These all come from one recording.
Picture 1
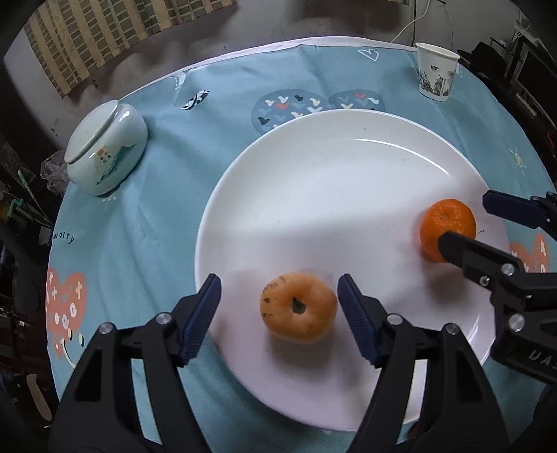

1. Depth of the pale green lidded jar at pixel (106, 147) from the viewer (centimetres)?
17.3
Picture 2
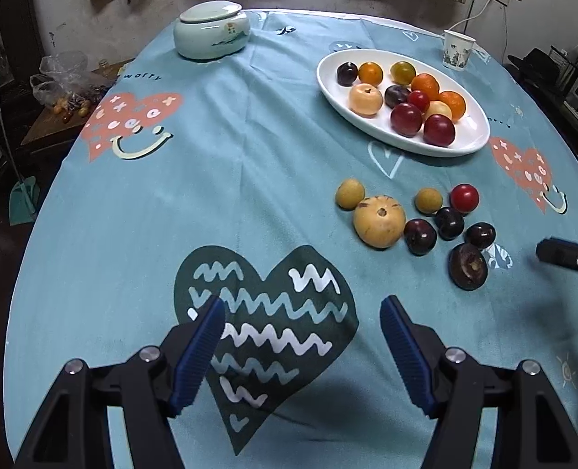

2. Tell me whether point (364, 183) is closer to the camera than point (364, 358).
Nope
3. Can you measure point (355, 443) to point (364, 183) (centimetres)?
22.4
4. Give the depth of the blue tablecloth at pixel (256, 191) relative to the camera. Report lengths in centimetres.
25.1
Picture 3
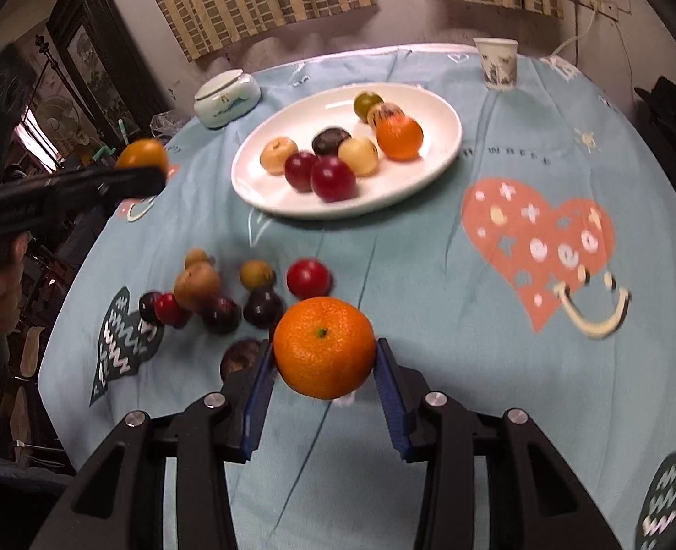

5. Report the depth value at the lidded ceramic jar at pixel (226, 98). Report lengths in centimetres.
39.9
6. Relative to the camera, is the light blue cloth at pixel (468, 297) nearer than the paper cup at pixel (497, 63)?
Yep
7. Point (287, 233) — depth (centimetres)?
24.4
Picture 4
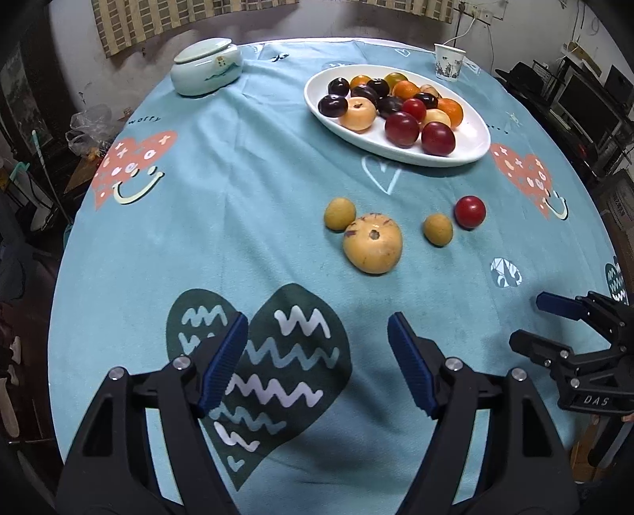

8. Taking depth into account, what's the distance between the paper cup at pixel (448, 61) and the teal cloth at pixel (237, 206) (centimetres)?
51.1
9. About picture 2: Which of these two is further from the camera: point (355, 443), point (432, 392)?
point (355, 443)
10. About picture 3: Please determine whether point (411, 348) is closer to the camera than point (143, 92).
Yep
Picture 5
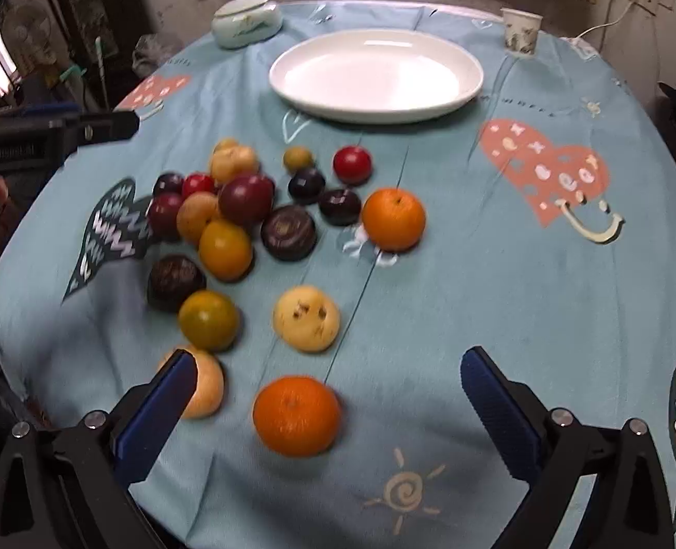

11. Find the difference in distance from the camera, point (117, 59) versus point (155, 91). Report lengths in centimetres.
63.7
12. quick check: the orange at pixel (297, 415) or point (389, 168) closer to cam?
orange at pixel (297, 415)
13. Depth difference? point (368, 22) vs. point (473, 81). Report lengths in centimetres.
16.9
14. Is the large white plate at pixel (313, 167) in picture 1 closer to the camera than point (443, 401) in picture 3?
Nope
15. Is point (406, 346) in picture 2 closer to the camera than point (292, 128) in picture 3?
Yep
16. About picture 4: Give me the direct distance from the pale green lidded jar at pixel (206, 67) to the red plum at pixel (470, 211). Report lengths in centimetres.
41.6
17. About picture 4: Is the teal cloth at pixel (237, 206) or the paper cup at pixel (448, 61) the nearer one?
teal cloth
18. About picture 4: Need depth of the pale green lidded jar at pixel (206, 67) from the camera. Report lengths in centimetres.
27.5
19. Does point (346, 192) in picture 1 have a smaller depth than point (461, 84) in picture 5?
Yep
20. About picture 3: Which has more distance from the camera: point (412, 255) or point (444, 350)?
point (412, 255)
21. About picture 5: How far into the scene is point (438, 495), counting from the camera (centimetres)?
14.0
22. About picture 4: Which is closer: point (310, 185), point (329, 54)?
point (310, 185)
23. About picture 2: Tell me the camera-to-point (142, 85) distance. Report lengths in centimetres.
33.4
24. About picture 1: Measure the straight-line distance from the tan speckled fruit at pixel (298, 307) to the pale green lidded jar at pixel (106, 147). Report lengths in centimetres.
25.2
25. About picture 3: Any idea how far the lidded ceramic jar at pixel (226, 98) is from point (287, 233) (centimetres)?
35.2
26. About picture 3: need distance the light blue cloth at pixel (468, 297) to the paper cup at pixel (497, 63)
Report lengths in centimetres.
35.9
